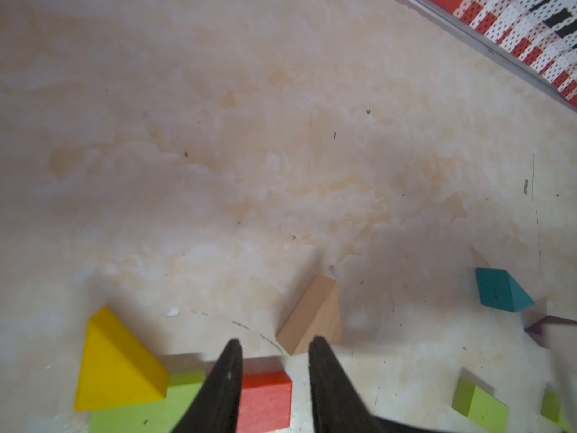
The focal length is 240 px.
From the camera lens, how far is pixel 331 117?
0.730ft

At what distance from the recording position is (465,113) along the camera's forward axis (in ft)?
0.982

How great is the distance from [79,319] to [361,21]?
32.8cm

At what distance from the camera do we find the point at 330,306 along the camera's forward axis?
182 mm

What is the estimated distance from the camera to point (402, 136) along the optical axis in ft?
0.839

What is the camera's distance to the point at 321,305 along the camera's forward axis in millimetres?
182

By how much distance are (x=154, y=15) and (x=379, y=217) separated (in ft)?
0.773

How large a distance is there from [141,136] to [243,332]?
14.7 cm

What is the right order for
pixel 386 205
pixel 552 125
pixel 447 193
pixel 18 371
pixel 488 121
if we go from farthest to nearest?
pixel 552 125, pixel 488 121, pixel 447 193, pixel 386 205, pixel 18 371

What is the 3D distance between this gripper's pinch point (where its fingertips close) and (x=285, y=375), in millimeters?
104

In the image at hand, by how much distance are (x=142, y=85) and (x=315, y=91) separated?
0.453 feet

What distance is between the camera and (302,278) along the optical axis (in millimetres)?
198

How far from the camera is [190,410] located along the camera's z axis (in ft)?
0.201

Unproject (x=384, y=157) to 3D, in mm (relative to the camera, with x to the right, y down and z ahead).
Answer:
(94, -54, 244)

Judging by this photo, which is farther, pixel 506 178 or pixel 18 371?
pixel 506 178

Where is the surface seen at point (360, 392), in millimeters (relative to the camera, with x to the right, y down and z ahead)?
(60, 140, 212)

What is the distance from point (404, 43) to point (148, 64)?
0.258m

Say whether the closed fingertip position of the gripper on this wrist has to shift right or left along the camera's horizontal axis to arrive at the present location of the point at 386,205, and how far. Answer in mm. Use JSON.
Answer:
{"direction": "right", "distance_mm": 98}

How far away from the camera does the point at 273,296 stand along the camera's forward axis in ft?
0.615

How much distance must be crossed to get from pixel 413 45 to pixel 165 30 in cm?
25.3

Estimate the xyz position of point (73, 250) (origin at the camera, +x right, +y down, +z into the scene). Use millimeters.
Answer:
(-129, 19, 139)

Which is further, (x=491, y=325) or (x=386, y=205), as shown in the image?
(x=491, y=325)

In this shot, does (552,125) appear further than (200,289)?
Yes

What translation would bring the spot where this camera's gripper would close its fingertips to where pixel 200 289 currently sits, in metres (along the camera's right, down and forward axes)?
(-0.056, -0.002, 0.071)

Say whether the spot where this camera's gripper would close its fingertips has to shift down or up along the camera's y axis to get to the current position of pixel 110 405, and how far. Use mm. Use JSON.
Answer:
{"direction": "down", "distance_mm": 39}

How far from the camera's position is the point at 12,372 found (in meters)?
0.124

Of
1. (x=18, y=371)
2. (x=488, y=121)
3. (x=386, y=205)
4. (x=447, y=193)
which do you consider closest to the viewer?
(x=18, y=371)
